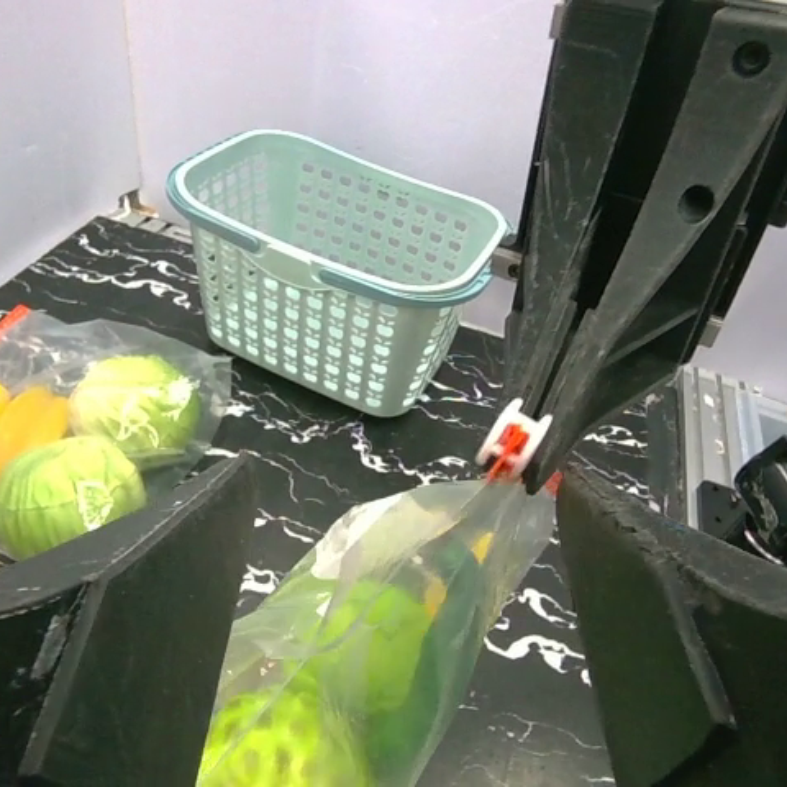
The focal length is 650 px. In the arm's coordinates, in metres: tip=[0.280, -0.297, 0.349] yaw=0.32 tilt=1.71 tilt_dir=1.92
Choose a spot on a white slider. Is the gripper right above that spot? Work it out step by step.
White slider: pixel (517, 440)
Spot straight below the gripper: (334, 720)
Offset right in the image ≈ 0.027 m
Offset up in the image ≈ 0.011 m
Image right, in the arm's axes = (cos(yaw), sin(yaw)) = (cos(0.32), sin(0.32)) = (0.949, 0.315)
Image up, in the arm's axes = (-sin(yaw), cos(yaw)) = (-0.315, 0.949)
Move = offset right · image right + offset up · image up = 0.027 · (0.949, 0.315) + 0.011 · (-0.315, 0.949) = (0.022, 0.019) m
New position = tip + move = (0.280, -0.297) + (0.022, 0.019) = (0.302, -0.278) m
Length of the move = √(0.022² + 0.019²) = 0.029 m
Lined up (within 0.02 m)? 0.029 ≥ 0.02, so no
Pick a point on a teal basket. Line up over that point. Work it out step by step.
Teal basket: pixel (332, 279)
Spot straight below the gripper: (334, 720)
Offset right in the image ≈ -0.032 m
Offset up in the image ≈ 0.343 m
Image right, in the arm's axes = (cos(yaw), sin(yaw)) = (cos(0.32), sin(0.32)) = (0.949, 0.315)
Image up, in the arm's axes = (-sin(yaw), cos(yaw)) = (-0.315, 0.949)
Move = offset right · image right + offset up · image up = -0.032 · (0.949, 0.315) + 0.343 · (-0.315, 0.949) = (-0.138, 0.315) m
New position = tip + move = (0.280, -0.297) + (-0.138, 0.315) = (0.142, 0.018) m
Length of the move = √((-0.138)² + 0.315²) = 0.344 m
Lined up to begin with (within 0.02 m)? 0.344 ≥ 0.02, so no
